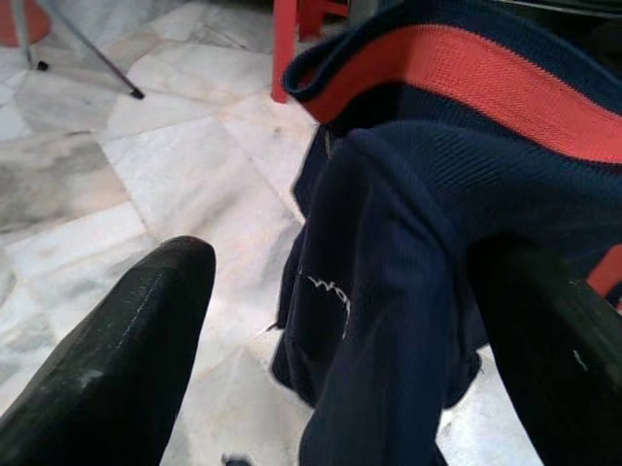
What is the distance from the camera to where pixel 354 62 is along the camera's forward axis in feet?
0.350

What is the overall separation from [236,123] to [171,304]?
1.135 metres

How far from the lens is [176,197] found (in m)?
1.015

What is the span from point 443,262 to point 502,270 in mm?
12

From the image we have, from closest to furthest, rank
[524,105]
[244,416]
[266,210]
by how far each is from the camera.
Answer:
[524,105] → [244,416] → [266,210]

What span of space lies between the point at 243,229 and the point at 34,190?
22.35 inches

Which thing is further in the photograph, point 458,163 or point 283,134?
point 283,134

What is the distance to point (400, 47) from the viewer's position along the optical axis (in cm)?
10.0

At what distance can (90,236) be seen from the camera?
37.79 inches

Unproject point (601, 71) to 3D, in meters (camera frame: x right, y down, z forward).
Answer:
(0.063, -0.035, 0.086)

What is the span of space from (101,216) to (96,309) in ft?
3.435

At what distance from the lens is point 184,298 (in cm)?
7.6

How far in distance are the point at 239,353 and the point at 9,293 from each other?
21.85 inches

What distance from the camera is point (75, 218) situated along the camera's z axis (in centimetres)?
98.1

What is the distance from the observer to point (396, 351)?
8.4 centimetres

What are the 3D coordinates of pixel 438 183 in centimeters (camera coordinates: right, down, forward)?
(2.6, -1.0, 8.4)

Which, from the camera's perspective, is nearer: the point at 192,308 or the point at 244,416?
the point at 192,308

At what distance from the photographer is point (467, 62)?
93 millimetres

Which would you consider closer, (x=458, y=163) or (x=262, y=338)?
(x=458, y=163)

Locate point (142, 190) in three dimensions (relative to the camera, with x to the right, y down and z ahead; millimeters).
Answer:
(-454, -106, 1023)

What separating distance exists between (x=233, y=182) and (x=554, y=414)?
1022 mm

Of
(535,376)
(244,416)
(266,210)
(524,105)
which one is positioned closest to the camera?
(535,376)

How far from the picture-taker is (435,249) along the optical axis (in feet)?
0.280
